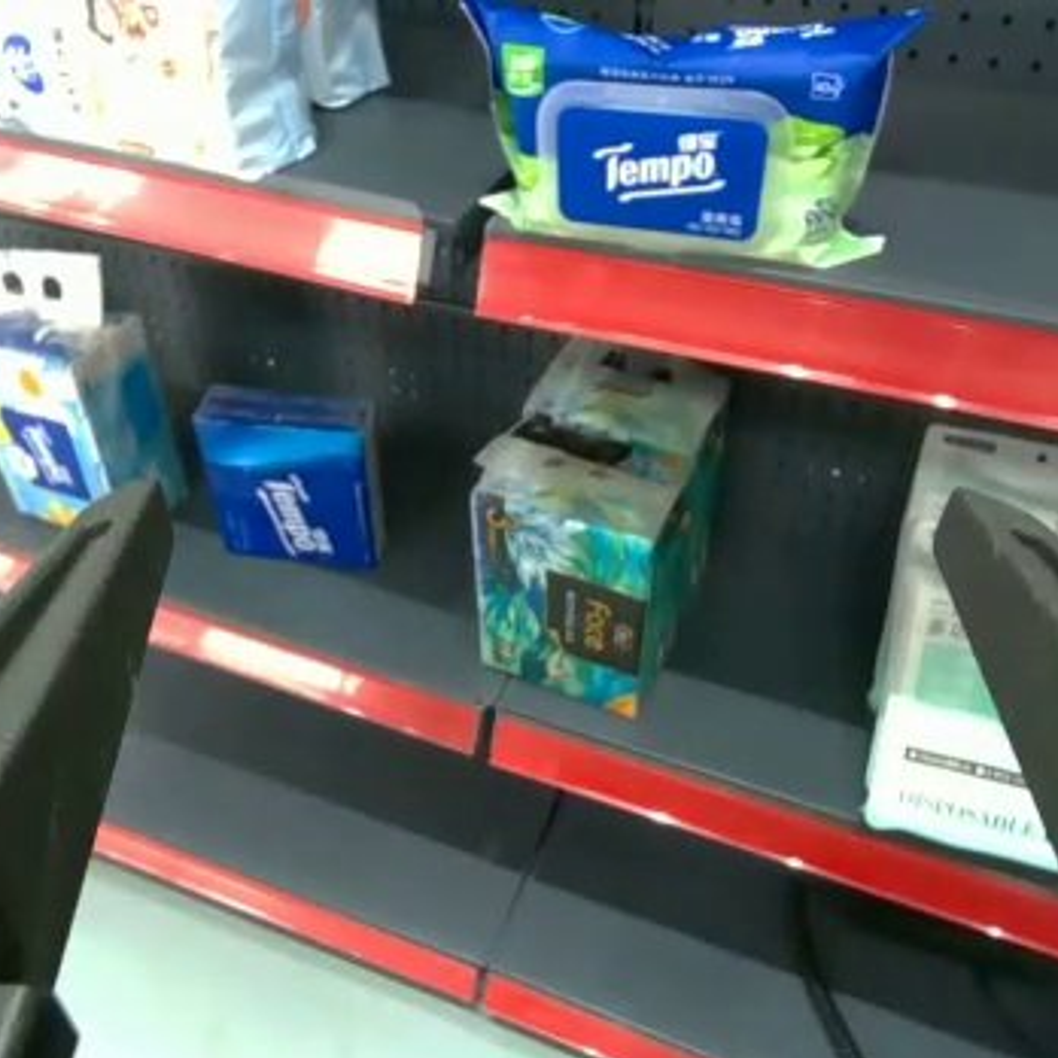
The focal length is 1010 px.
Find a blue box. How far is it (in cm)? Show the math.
Pixel: (287, 442)
Edge pixels: (208, 468), (377, 486)
Apparent span = sqrt((377 - 208)^2 + (486 - 468)^2) = 170 px
Real span ≈ 14.1 cm
Depth = focal length * real span / apparent span = 1010 * 14.1 / 170 = 83.8 cm
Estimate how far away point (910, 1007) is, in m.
0.947
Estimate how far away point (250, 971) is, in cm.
108.0
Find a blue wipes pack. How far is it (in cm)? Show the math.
Pixel: (685, 141)
Edge pixels: (500, 130), (874, 138)
Apparent span = sqrt((874 - 500)^2 + (138 - 130)^2) = 374 px
Real span ≈ 16.7 cm
Depth = focal length * real span / apparent span = 1010 * 16.7 / 374 = 45.1 cm
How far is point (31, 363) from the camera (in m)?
0.798
